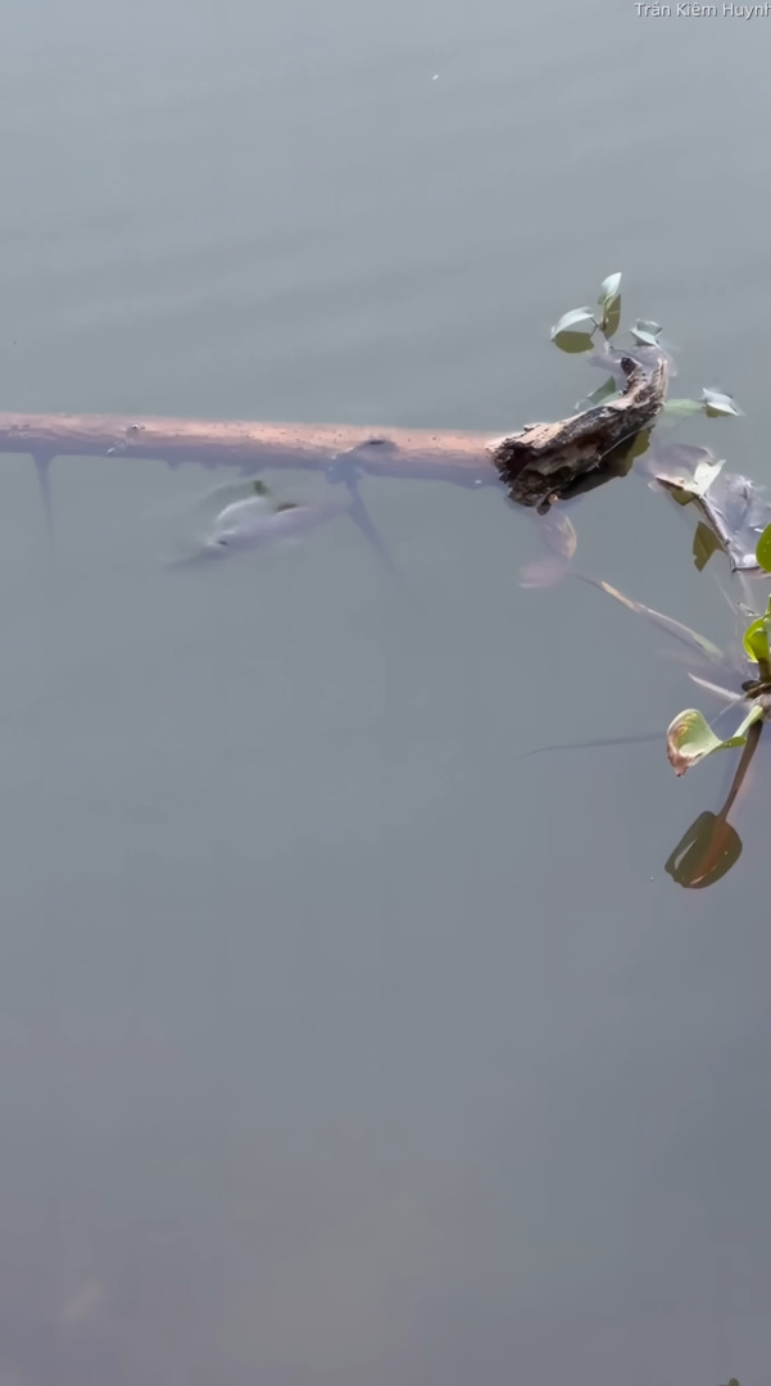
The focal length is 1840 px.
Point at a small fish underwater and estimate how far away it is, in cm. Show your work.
Location: (250, 521)
Edge pixels: (169, 560), (348, 499)
Span in the image = sqrt((348 - 169)**2 + (560 - 499)**2) = 189 px
Physical span ~ 18.0 cm
Depth = focal length * physical span / span in the image = 1840 * 18.0 / 189 = 175.2 cm
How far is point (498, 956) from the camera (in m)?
1.535
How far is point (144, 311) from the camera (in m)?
1.879
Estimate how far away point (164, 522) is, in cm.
175.6
